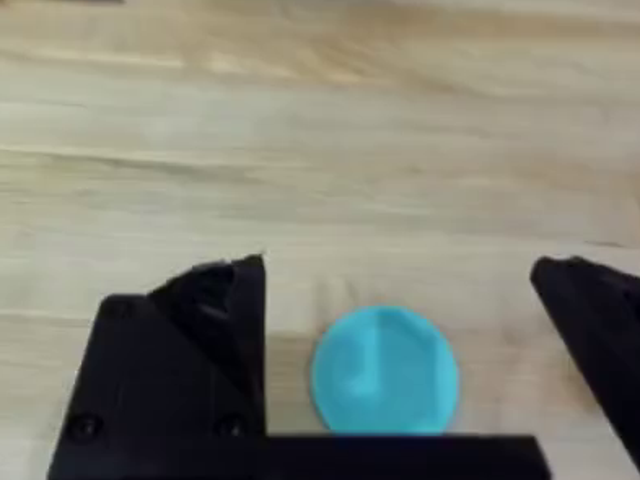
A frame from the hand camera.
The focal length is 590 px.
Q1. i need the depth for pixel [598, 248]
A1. Roughly 53.2 cm from the viewpoint.

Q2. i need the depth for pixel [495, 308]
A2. Roughly 50.7 cm from the viewpoint.

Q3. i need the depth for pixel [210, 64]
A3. Roughly 52.7 cm from the viewpoint.

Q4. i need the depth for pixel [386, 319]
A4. Roughly 48.4 cm from the viewpoint.

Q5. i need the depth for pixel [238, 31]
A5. Roughly 53.9 cm from the viewpoint.

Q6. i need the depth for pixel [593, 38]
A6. Roughly 58.6 cm from the viewpoint.

